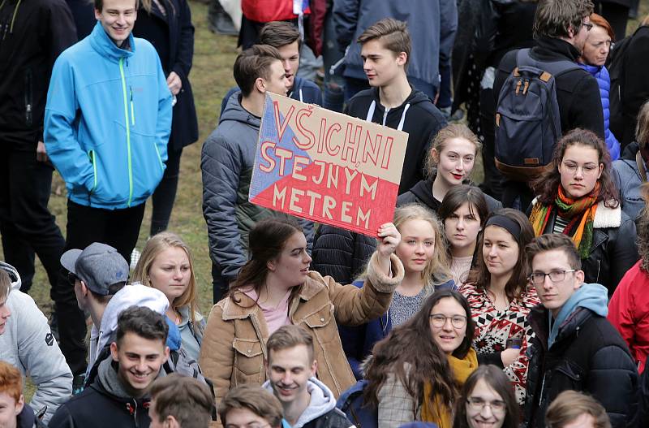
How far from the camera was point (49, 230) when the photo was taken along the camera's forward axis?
51.0 feet

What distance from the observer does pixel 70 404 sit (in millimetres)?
9703

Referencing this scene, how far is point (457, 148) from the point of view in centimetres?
1314

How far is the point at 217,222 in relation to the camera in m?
13.0

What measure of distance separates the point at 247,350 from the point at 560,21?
14.1 ft

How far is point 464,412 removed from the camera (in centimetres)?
989

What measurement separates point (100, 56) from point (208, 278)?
436cm

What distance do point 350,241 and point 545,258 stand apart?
2.39 metres

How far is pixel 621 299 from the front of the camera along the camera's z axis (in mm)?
11312

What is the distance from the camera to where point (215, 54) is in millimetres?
28453

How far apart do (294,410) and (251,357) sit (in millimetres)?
1005

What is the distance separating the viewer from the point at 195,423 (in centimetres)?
909

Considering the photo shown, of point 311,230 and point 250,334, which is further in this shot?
point 311,230

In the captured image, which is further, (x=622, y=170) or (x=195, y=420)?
(x=622, y=170)

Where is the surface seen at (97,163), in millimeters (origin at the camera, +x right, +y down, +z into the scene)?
(-1377, -305, 14078)

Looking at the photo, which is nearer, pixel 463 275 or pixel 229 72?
pixel 463 275

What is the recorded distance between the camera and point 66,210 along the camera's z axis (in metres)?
20.7

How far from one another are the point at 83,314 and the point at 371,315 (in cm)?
349

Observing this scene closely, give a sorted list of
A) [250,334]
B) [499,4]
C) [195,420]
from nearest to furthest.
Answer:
[195,420] < [250,334] < [499,4]

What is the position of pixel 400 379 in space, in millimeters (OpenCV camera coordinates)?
(335, 730, 10227)

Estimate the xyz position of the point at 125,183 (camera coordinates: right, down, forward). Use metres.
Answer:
(-1.22, -0.19, 14.19)

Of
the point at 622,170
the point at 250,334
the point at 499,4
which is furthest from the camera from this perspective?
the point at 499,4

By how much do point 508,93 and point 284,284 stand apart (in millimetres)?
3839
